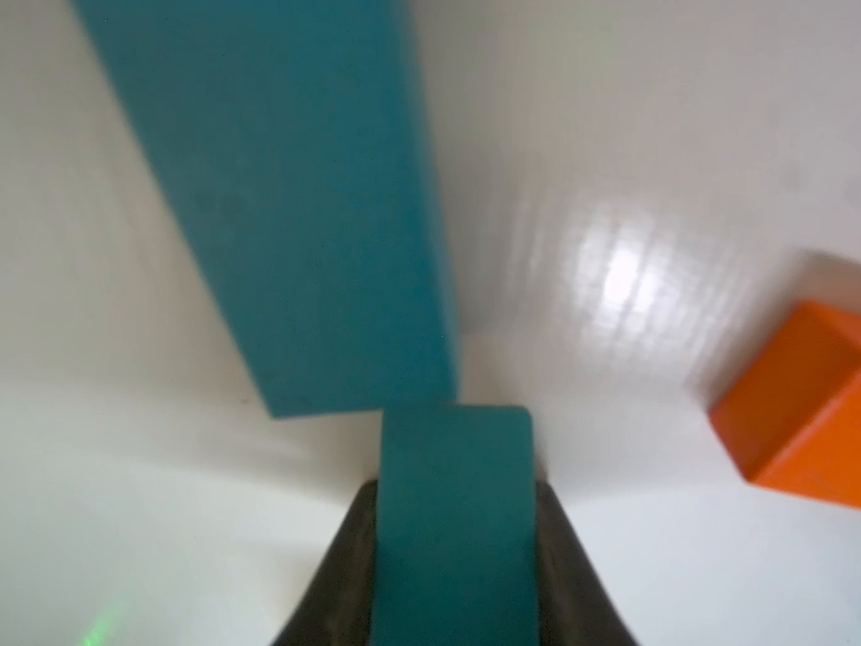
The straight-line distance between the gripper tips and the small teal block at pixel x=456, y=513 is 21 mm.
